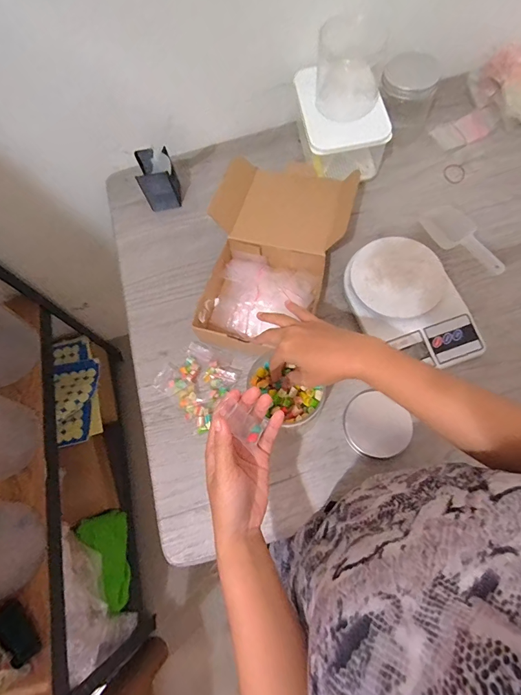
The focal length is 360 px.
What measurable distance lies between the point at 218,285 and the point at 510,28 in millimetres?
671

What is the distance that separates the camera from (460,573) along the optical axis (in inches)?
8.63

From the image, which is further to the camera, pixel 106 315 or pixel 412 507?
pixel 106 315

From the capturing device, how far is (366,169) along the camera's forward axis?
2.122 ft

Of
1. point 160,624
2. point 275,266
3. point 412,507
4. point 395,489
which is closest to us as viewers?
point 412,507

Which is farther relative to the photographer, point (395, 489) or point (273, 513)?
point (273, 513)

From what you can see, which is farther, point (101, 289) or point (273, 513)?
point (101, 289)

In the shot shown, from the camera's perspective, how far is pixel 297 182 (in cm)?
61.1

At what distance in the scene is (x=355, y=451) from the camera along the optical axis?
0.50 meters

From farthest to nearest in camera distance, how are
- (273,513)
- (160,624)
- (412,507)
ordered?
(160,624) > (273,513) > (412,507)

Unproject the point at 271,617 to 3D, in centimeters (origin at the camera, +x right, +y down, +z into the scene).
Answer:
(1.0, 23.1, 31.1)

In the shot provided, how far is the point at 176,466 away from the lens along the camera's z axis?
0.52m

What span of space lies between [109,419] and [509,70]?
1.39m

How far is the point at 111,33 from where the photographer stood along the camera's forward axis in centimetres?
58.9

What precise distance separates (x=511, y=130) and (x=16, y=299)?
1133 millimetres

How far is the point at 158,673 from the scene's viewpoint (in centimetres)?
108.5

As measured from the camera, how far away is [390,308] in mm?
534

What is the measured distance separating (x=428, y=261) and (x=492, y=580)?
44.9 cm

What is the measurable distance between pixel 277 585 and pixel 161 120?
0.78m

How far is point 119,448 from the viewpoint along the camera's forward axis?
1315mm

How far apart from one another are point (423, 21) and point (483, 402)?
29.71 inches

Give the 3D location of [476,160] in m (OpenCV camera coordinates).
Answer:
(0.384, -0.332, 0.647)

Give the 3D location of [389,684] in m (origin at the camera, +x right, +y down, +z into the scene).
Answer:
(0.065, 0.169, 0.182)
